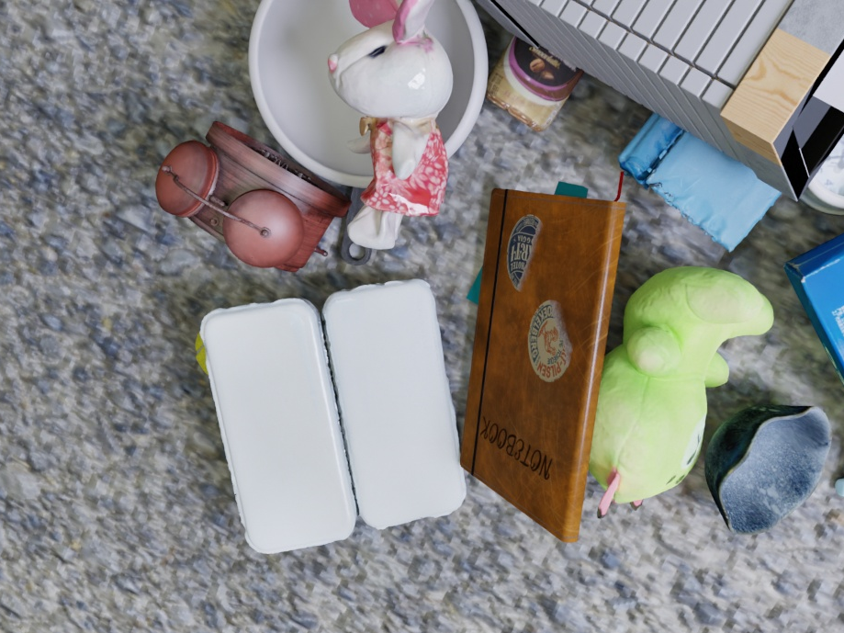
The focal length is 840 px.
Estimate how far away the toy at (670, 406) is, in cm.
61.7
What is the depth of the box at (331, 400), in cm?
68.6
